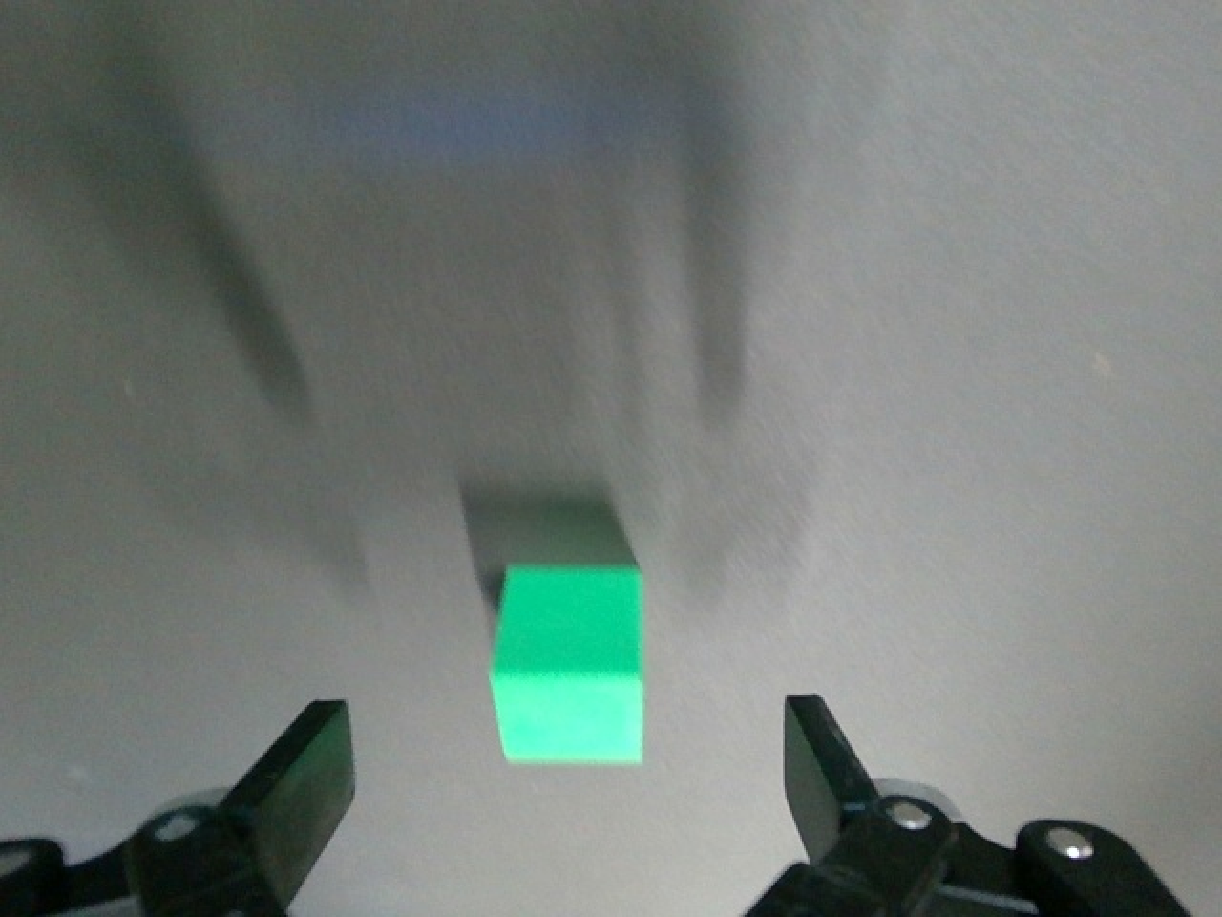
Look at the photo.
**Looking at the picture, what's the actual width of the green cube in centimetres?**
3.3

